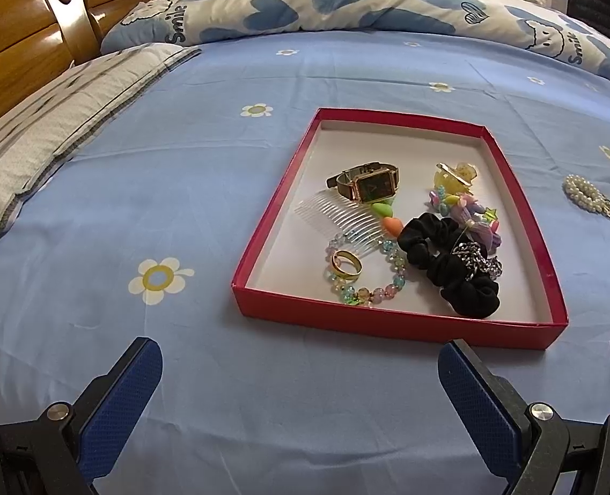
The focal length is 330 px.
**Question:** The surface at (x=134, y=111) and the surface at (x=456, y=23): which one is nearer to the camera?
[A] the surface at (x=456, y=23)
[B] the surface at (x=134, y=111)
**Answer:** B

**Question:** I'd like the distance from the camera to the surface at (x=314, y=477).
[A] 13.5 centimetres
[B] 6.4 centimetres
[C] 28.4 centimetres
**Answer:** A

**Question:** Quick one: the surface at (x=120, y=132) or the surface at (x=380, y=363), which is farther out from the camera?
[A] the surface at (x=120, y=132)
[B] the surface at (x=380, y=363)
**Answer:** A

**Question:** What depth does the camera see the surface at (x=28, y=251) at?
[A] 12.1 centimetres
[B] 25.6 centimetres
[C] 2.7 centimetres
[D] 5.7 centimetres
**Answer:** B

